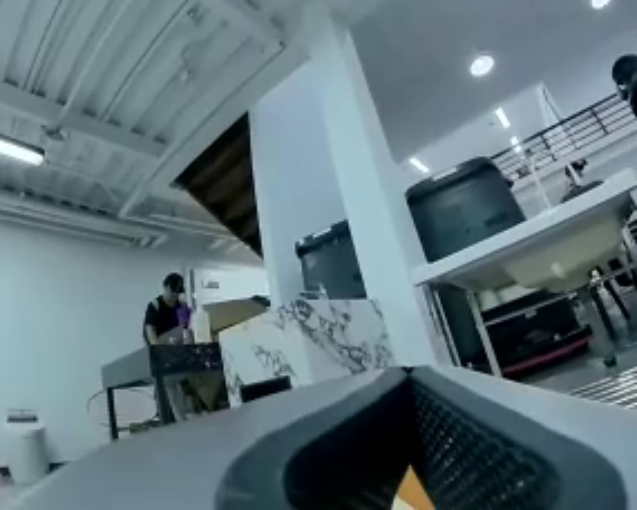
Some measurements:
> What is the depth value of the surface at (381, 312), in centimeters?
137.0 centimeters
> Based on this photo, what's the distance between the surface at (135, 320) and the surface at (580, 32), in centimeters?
929.4 centimeters
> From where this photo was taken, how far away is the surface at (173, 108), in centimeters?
285.1 centimeters
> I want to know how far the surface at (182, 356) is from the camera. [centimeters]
174.8 centimeters
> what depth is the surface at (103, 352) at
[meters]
3.699 meters
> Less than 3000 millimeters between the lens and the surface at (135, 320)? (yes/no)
no
